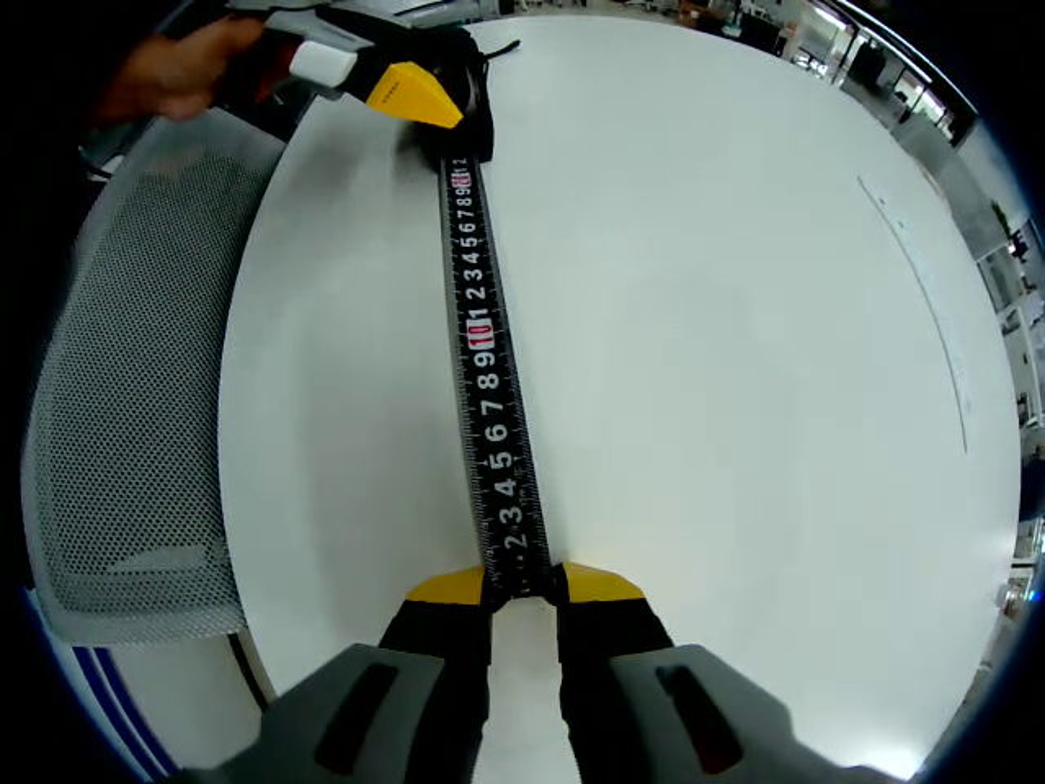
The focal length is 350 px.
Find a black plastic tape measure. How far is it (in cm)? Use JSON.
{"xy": [502, 481], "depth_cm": 11.6}
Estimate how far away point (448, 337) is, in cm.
14.6
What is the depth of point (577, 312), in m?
0.146
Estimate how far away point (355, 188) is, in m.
0.177
